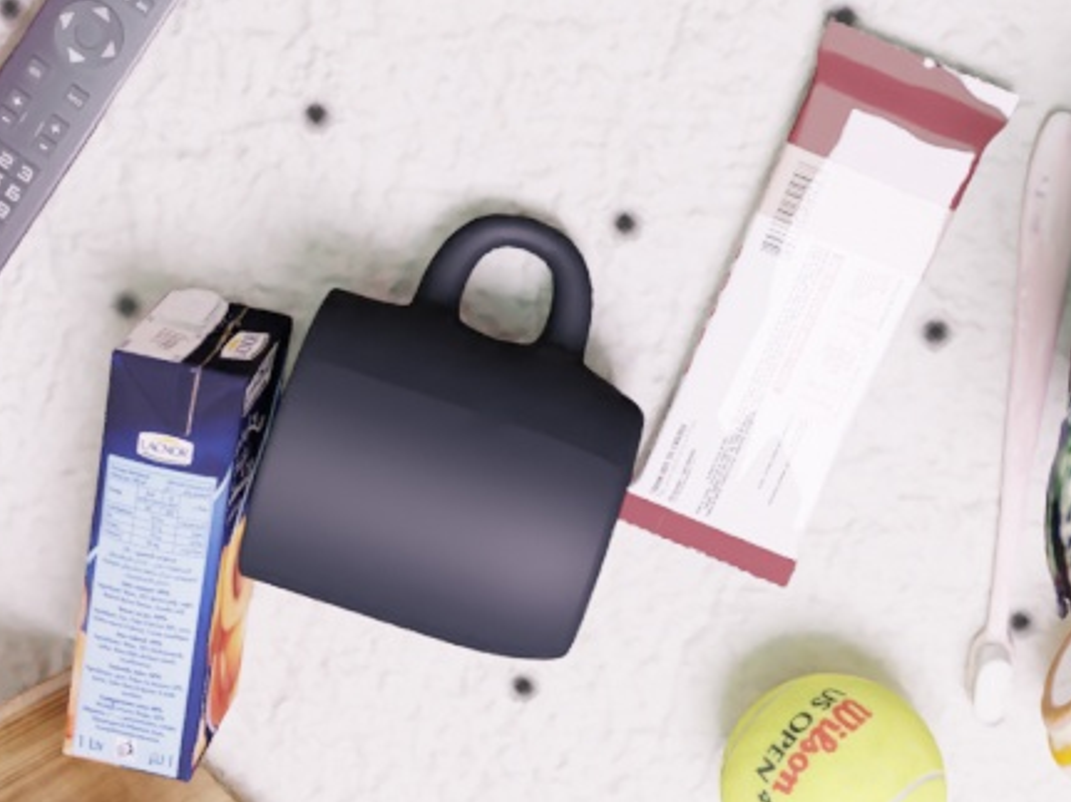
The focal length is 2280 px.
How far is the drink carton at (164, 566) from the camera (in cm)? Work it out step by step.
Edge pixels: (211, 290), (136, 772)
Physical size ≈ 14.2 cm
Apparent size = √((211 - 136)² + (772 - 290)²) = 488 px
Distance from the camera = focal length · physical size / apparent size = 2280 · 14.2 / 488 = 66.3 cm
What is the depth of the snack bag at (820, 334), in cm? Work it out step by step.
Edge pixels: (923, 52), (712, 556)
Physical size ≈ 15.4 cm
Apparent size = √((923 - 712)² + (556 - 52)²) = 546 px
Distance from the camera = focal length · physical size / apparent size = 2280 · 15.4 / 546 = 64.3 cm
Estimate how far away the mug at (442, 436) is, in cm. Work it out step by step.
Edge pixels: (532, 216), (399, 628)
Physical size ≈ 12.1 cm
Apparent size = √((532 - 399)² + (628 - 216)²) = 433 px
Distance from the camera = focal length · physical size / apparent size = 2280 · 12.1 / 433 = 63.7 cm
